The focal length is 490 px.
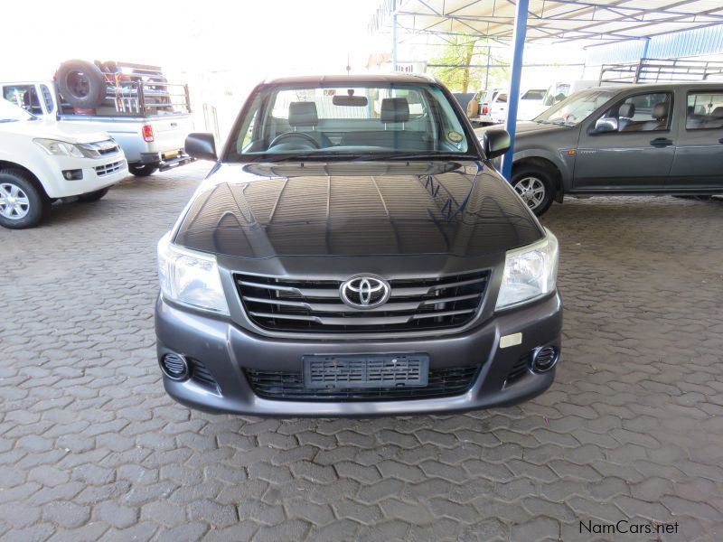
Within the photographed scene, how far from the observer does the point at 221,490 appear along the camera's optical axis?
208 cm

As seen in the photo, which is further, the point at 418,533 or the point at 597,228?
the point at 597,228

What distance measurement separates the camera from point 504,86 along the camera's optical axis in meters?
27.1

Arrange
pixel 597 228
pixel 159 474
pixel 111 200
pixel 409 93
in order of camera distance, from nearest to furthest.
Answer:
1. pixel 159 474
2. pixel 409 93
3. pixel 597 228
4. pixel 111 200

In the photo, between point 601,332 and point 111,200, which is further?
point 111,200

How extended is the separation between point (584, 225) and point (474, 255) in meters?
5.01

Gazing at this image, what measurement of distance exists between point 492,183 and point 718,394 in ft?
5.76

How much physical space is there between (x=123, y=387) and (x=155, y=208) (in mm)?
4865

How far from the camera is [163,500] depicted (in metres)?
2.02

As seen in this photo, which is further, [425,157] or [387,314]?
[425,157]

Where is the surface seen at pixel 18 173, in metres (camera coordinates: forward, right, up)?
(5.80, -4.07, 1.15)

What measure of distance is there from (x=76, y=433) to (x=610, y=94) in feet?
22.5

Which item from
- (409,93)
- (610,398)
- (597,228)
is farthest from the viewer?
(597,228)

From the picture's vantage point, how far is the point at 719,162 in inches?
248

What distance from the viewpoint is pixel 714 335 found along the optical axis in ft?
11.2

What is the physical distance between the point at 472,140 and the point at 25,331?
3.34 metres

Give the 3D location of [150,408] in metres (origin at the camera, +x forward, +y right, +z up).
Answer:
(2.61, -1.13, -0.74)

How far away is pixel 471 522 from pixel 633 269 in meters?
3.67

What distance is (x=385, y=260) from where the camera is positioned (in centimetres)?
184

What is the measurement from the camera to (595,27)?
1911 cm

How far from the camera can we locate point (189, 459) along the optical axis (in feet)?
7.41

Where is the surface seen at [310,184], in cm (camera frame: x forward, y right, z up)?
(251, -26, 44)

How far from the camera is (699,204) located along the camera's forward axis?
7.61m
